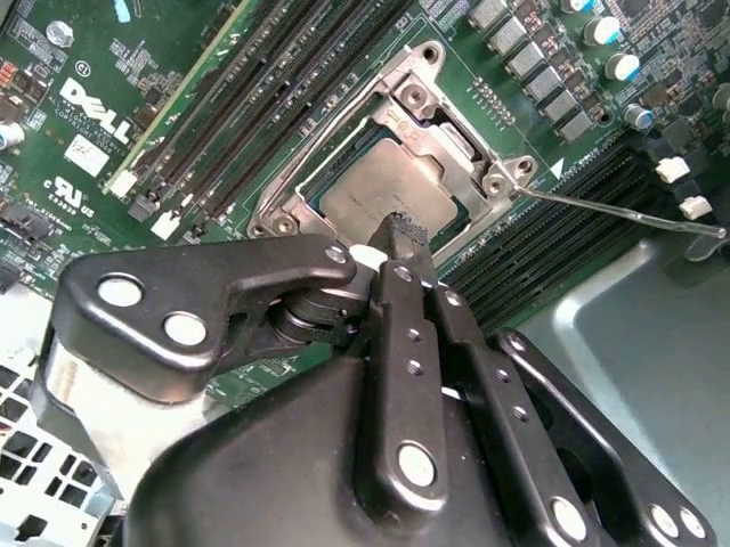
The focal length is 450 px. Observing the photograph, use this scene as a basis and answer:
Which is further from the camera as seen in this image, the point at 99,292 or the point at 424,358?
the point at 424,358

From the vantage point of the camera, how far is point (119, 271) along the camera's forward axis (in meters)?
0.07

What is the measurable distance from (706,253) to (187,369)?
185mm

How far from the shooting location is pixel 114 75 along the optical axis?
0.511 ft

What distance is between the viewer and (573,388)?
0.11 metres

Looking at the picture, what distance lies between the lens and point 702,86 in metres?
0.16

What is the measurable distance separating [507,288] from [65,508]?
0.20 m

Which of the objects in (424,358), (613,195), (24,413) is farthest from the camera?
(24,413)

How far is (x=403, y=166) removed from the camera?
16.6cm

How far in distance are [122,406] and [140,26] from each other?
13.5 centimetres

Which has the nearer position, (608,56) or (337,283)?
(337,283)

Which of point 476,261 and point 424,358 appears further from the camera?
point 476,261

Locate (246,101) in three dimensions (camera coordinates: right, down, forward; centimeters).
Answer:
(-4.1, -5.9, 15.7)

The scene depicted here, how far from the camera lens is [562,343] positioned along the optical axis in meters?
0.19

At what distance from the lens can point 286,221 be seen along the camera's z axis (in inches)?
7.04

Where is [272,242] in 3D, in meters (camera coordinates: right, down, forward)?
(-0.021, -0.006, 0.106)

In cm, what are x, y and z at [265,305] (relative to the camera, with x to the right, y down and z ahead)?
(-2.2, 0.8, 10.0)

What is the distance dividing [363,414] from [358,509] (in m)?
0.02

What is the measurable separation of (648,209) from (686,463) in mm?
97

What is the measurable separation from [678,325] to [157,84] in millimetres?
207

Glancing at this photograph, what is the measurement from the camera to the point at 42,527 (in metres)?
0.16

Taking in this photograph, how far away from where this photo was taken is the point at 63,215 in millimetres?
183

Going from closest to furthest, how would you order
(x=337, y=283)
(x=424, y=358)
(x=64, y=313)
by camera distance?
(x=64, y=313), (x=424, y=358), (x=337, y=283)
